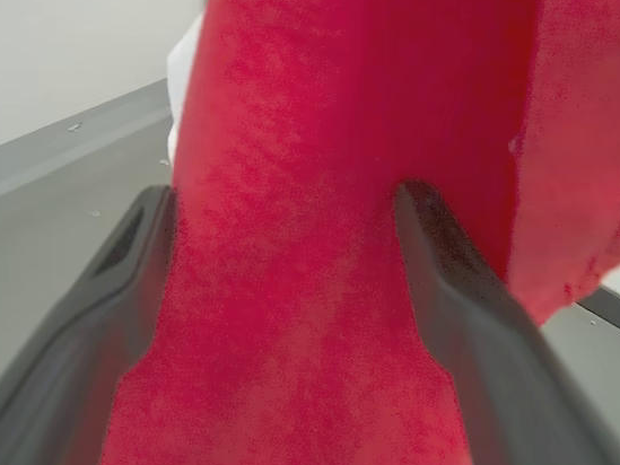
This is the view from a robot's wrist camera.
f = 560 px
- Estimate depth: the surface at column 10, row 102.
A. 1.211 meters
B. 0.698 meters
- B
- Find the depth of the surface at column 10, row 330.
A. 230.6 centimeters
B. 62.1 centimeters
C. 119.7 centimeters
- B
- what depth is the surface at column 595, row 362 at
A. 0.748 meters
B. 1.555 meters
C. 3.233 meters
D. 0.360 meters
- A
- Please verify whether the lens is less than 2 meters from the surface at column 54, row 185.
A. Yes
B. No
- A
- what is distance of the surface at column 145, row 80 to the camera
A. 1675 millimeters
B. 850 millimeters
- B
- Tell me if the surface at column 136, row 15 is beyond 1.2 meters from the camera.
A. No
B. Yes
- A
